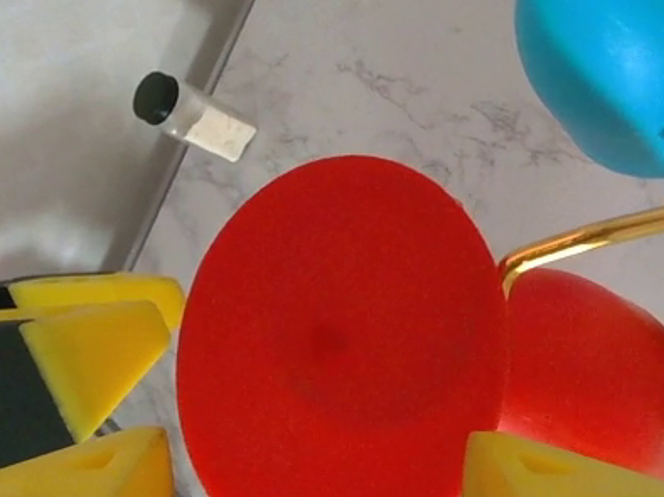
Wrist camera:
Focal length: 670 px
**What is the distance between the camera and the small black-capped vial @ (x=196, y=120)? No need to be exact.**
55 cm.

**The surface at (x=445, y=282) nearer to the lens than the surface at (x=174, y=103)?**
Yes.

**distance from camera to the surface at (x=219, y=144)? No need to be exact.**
58 cm.

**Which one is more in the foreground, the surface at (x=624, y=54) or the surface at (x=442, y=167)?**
The surface at (x=624, y=54).

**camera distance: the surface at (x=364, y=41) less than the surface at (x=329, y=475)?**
No.

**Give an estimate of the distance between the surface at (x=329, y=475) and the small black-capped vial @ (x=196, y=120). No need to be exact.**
47 cm.

